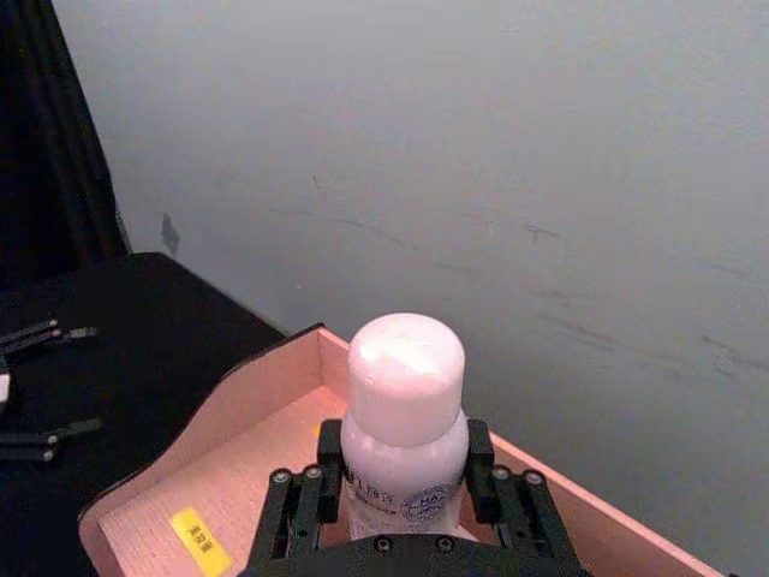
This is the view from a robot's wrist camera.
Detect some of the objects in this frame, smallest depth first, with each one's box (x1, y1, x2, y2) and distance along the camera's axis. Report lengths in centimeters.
- pink wooden box: [79, 327, 721, 577]; 34.9 cm
- black curtain: [0, 0, 126, 291]; 82.1 cm

